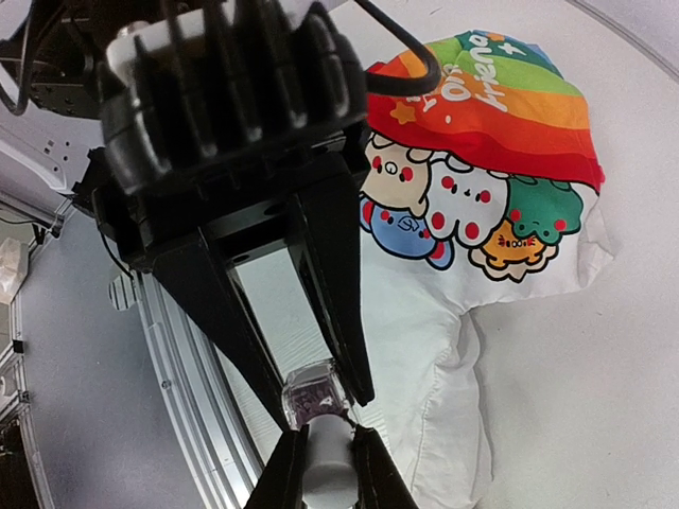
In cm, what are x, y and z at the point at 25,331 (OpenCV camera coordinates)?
(-67.1, 16.7, 59.6)

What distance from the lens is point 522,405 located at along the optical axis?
0.926ft

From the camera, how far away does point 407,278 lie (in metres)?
0.307

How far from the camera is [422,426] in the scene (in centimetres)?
26.2

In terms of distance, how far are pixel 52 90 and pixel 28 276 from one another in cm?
76.8

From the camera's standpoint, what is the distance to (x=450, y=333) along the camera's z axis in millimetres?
287

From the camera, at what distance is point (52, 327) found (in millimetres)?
553

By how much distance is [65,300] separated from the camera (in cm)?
55.6

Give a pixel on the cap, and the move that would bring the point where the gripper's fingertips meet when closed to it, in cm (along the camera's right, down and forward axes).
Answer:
(328, 451), offset (-0.3, -0.4, -1.4)

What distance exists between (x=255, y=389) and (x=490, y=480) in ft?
0.900

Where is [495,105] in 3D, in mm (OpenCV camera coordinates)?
(153, -139, 297)

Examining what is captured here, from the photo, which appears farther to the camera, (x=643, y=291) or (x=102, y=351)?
(x=102, y=351)

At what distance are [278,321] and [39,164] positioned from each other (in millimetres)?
344

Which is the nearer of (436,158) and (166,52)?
(166,52)

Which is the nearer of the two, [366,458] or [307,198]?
[366,458]

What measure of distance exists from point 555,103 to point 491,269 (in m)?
0.198

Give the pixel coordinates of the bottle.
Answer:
(315, 398)

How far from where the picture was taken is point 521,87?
0.311m

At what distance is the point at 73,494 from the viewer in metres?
0.420
